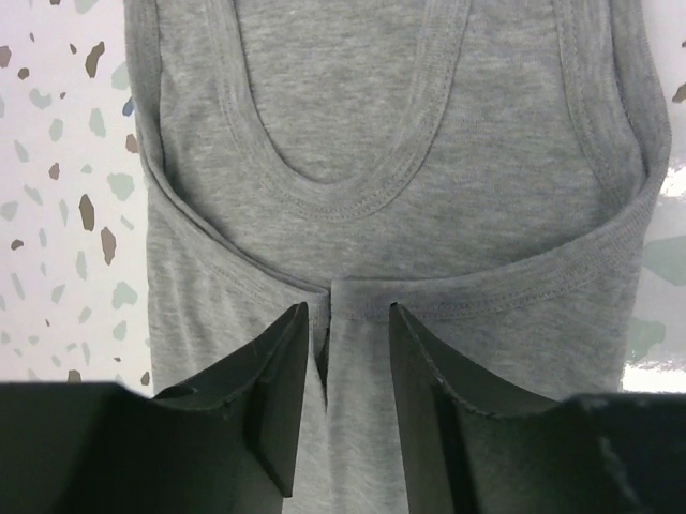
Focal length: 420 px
**what is distance between the point at 268,82 and the point at 570,53
[meters]**
0.113 meters

**For this photo, is the point at 415,341 or the point at 570,53 closer to the camera?**
The point at 415,341

**The point at 415,341 to the point at 85,351, how far? [meters]**
0.238 meters

**From the camera, how far is the point at 585,174? [meters]**
0.135 meters

**The point at 419,216: less than 0.1 meters from camera?**
No

**So how far away from us is the point at 268,82 in this picture? [meters]**
0.175 meters

**For this photo, is the point at 661,70 or the point at 85,351 closer to the camera?**
The point at 661,70

**How far would I have to move to get from the point at 419,216 to the point at 585,174 in a straight line? [meters]**
0.057 meters

